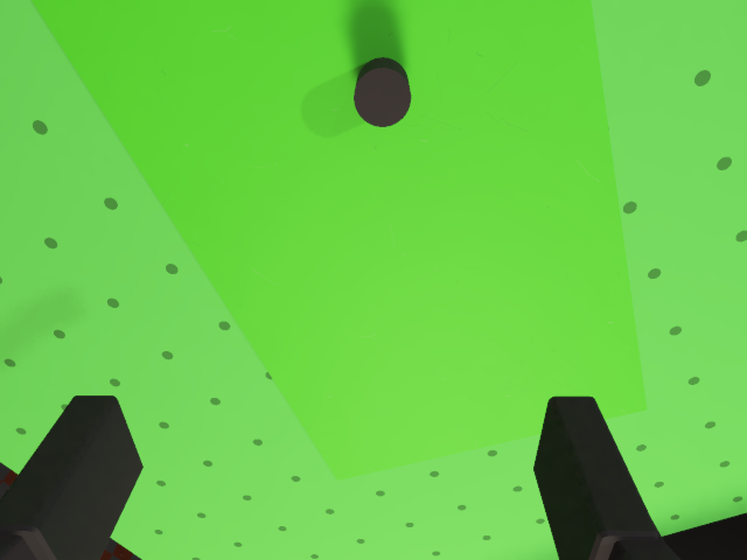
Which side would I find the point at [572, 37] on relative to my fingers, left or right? right
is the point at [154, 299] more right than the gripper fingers no
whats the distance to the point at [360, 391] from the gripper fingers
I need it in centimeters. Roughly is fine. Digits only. 26
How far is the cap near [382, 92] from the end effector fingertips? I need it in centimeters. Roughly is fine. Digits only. 17
